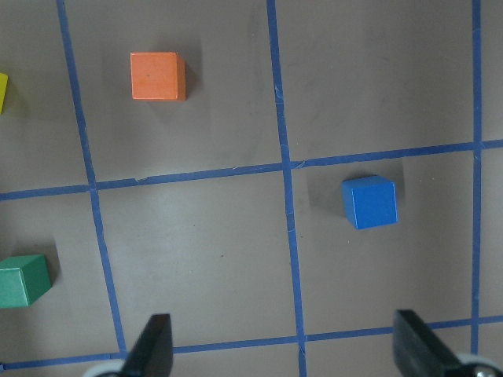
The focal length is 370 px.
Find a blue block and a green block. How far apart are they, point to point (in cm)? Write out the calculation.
Blue block: pixel (369, 196), depth ≈ 41.2 cm
Green block: pixel (25, 280), depth ≈ 43.6 cm
Gap in the image plane ≈ 41.6 cm
Depth gap = 43.6 - 41.2 = 2.4 cm
Straight-line distance = √(gap in the image plane² + depth gap²) = √(41.6² + 2.4²) = 41.7 cm
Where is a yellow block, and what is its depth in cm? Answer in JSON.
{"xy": [4, 78], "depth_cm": 42.6}
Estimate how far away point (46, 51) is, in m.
0.432
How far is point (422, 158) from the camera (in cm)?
45.2
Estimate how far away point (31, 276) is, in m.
0.447
